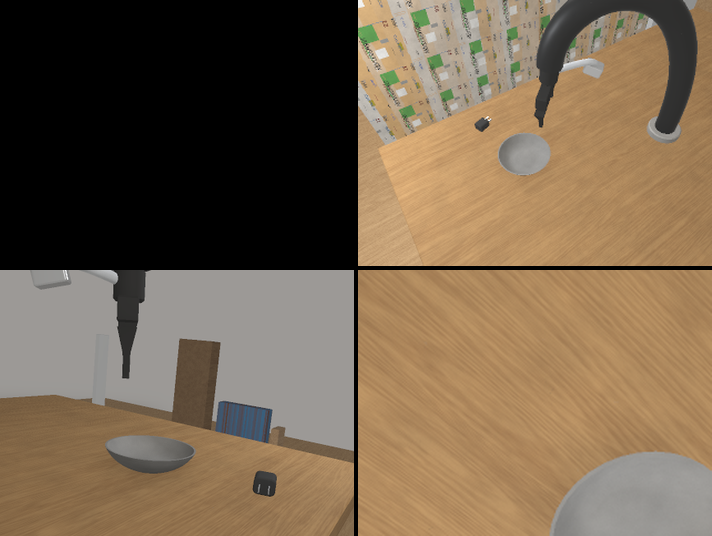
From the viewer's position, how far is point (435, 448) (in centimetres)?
24.0

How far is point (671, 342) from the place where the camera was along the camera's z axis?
246 mm

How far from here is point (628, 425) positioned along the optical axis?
0.252 metres

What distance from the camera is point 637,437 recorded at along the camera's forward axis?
254 mm

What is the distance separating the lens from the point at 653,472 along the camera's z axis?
0.249 metres

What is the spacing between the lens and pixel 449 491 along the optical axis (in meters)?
0.246

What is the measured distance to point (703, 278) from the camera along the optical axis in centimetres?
24.2

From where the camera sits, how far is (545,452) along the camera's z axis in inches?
9.81

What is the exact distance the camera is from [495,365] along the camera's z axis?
23.6cm
